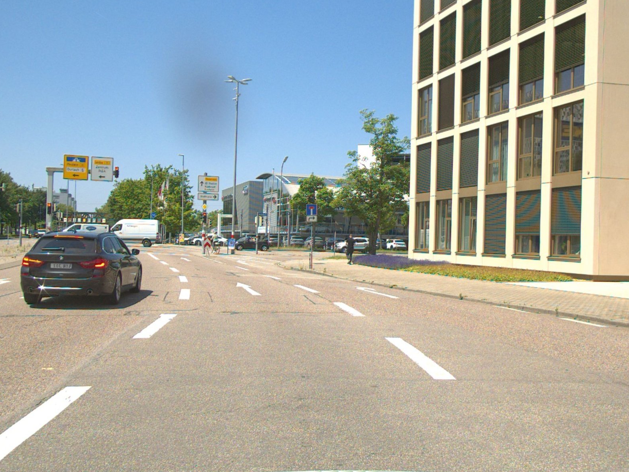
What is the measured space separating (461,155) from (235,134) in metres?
23.8

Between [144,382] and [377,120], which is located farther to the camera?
[377,120]

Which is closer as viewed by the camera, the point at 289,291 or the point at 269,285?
the point at 289,291

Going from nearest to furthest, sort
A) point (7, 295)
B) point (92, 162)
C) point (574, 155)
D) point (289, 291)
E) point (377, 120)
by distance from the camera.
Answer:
1. point (7, 295)
2. point (289, 291)
3. point (574, 155)
4. point (92, 162)
5. point (377, 120)

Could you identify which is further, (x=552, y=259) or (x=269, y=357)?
(x=552, y=259)

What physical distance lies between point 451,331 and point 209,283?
1119cm

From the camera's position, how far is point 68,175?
4980cm

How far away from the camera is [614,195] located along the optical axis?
1054 inches

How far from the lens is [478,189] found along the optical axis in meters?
35.0

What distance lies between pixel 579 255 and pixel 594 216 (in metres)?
1.80

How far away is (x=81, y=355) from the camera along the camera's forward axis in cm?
780

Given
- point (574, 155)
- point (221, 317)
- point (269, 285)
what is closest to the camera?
point (221, 317)

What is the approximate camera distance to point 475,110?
36.7 meters

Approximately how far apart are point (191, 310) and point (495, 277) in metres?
17.0

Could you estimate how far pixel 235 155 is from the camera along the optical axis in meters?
55.0

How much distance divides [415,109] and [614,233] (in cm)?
1835

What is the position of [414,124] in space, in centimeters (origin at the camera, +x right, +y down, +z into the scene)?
(660, -703, 4255)

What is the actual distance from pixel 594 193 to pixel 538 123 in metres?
6.93

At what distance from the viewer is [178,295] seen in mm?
15536

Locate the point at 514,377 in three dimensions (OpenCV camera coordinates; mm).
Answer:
(2150, 1450, 6932)

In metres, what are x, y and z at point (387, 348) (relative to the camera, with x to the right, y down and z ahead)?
(0.97, 1.42, 8.54)

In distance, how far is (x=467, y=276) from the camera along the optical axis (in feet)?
89.8

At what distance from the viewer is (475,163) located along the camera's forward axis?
117 ft
